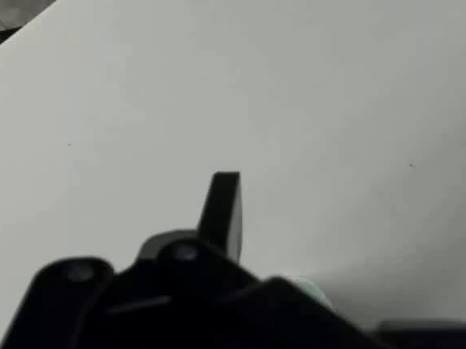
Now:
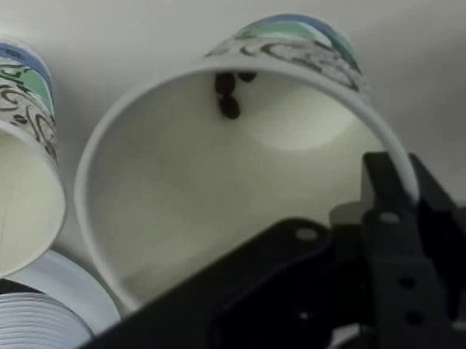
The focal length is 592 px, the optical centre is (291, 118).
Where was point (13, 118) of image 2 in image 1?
out of view
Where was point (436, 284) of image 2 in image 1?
on the gripper
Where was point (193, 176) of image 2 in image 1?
out of view
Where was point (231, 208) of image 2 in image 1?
out of view
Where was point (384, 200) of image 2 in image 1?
on the gripper
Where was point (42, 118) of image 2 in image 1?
out of view
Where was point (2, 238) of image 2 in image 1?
out of view
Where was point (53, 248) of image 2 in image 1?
out of view
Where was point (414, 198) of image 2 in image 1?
on the gripper
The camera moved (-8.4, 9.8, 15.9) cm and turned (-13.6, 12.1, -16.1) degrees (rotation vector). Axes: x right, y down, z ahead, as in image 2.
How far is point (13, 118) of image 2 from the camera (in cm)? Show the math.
Match in image 1: out of view, so can't triangulate
Estimated depth ≈ 24.3 cm
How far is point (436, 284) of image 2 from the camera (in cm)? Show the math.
Match in image 1: it moves with the camera, so can't triangulate
Estimated depth ≈ 9.7 cm
